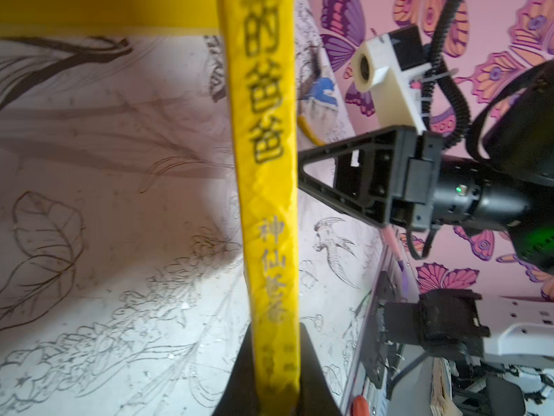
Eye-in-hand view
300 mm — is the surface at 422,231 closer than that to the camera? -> Yes.
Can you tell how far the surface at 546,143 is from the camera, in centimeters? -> It's roughly 15.0 cm from the lens.
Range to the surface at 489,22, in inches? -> That's 16.5 in.
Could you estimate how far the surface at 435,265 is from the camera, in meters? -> 0.662 m from the camera.
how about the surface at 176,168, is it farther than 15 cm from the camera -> Yes.
